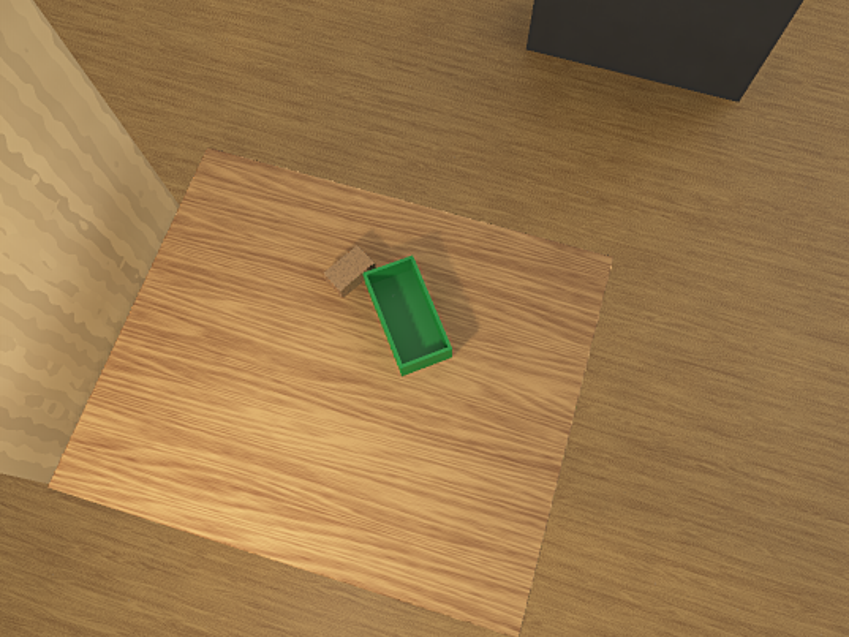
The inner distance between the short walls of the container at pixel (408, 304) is 16.2 cm.
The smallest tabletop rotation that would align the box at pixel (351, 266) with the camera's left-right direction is 43°.
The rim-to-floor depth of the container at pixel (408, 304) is 4.1 cm.
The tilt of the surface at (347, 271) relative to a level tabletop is 1°.
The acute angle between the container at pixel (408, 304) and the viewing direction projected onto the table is 18°.
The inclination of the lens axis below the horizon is 70°.
